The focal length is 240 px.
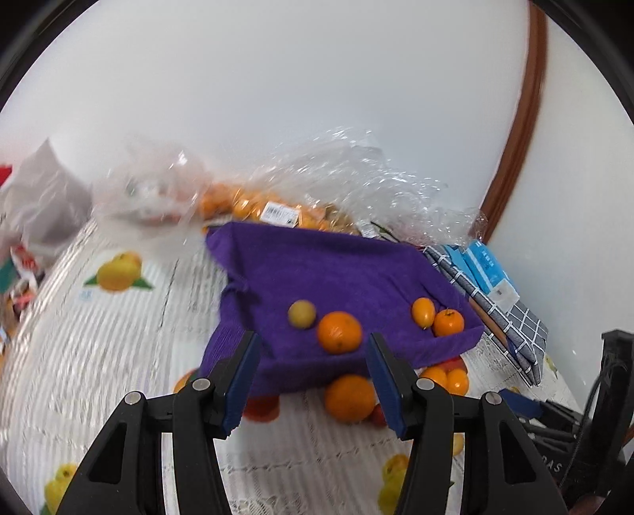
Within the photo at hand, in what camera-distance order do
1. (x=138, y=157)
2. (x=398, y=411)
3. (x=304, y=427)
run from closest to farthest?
(x=398, y=411), (x=304, y=427), (x=138, y=157)

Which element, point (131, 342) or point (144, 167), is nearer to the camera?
point (131, 342)

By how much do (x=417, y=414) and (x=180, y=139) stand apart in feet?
1.62

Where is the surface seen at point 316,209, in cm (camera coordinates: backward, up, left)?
(-41.1, 11.4, -0.4)

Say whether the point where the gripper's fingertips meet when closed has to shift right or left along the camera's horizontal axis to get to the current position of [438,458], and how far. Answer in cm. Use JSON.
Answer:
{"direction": "right", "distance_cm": 3.3}

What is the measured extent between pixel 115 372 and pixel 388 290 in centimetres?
33.8

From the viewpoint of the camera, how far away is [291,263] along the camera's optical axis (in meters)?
0.32

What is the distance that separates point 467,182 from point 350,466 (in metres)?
0.72

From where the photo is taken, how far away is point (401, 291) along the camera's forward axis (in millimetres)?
340

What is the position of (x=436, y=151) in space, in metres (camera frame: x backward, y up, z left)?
(-0.491, 0.308, -0.305)

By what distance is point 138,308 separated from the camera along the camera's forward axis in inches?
7.47

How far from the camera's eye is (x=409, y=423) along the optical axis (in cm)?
6.3

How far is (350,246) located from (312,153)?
0.20 metres

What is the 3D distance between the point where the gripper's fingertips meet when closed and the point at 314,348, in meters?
0.09

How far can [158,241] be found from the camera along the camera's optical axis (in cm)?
27.0

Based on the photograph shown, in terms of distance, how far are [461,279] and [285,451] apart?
37.0cm

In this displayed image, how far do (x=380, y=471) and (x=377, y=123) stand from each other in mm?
556

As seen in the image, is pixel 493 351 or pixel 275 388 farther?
pixel 493 351

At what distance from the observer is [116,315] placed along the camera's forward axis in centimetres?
17.2

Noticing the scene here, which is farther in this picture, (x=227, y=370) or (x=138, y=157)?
(x=138, y=157)

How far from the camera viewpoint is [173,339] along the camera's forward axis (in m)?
0.18

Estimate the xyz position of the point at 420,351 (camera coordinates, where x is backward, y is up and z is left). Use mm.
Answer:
(-215, -75, -105)

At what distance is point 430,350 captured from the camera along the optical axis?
22.2 cm

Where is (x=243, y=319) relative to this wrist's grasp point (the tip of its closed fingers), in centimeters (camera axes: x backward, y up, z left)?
(-6.2, -0.1, 5.7)

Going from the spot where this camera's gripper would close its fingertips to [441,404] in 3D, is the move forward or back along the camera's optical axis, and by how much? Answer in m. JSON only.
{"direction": "back", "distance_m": 0.066}

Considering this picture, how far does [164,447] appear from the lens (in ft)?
0.36

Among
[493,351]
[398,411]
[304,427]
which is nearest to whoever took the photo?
[398,411]
